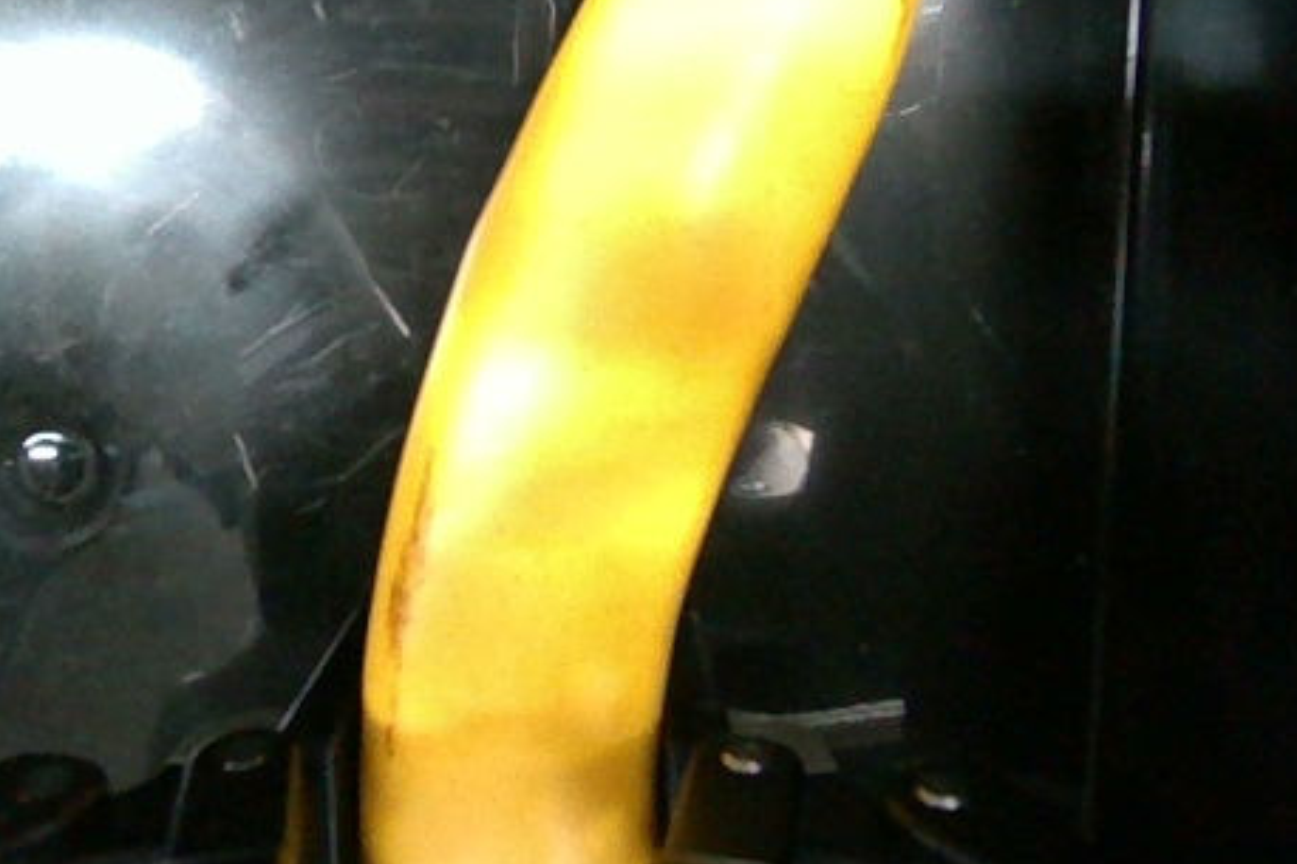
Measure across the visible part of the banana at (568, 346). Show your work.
Physical span ~ 3.6 cm
Edges: (449, 309), (752, 403)
Apparent span = sqrt((752 - 449)**2 + (403 - 309)**2) = 317 px
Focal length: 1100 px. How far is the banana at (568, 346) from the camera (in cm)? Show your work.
Depth = focal length * physical span / apparent span = 1100 * 3.6 / 317 = 12.5 cm
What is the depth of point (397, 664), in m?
0.12
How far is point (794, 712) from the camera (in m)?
0.17
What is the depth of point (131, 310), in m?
0.16
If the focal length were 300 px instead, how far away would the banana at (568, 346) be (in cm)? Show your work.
Depth = focal length * physical span / apparent span = 300 * 3.6 / 317 = 3.4 cm
